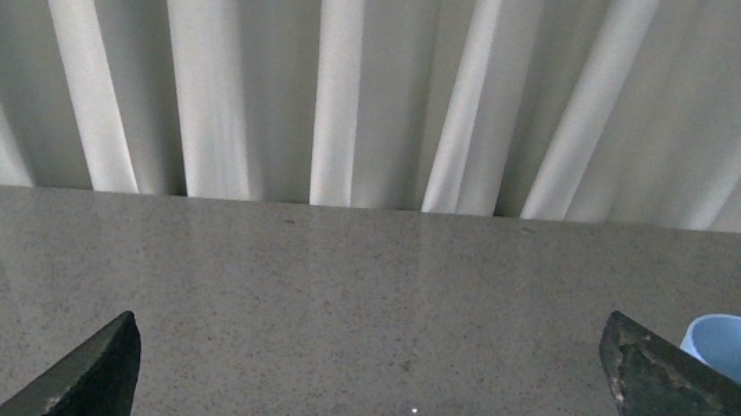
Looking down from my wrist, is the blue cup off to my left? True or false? False
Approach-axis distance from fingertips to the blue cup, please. Approximately 20.1cm
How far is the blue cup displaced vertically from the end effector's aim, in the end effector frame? 18.9cm down
